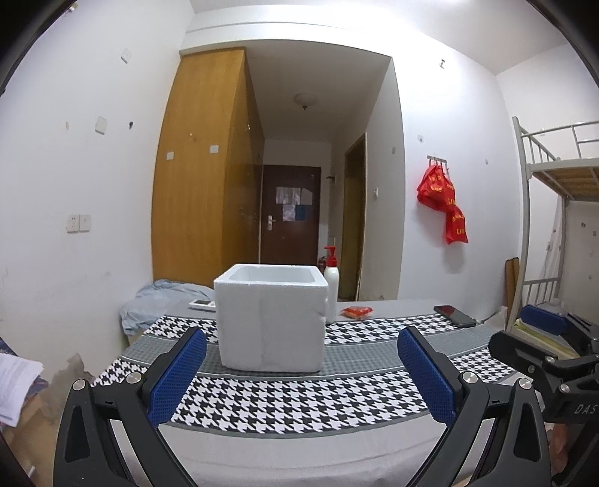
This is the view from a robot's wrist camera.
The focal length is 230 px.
range point (x=400, y=403) to point (x=350, y=354) (centimetres):
16.6
point (x=121, y=307) camera depth (centimetres):
108.7
closest between point (x=400, y=403) and point (x=450, y=261):
point (x=400, y=403)
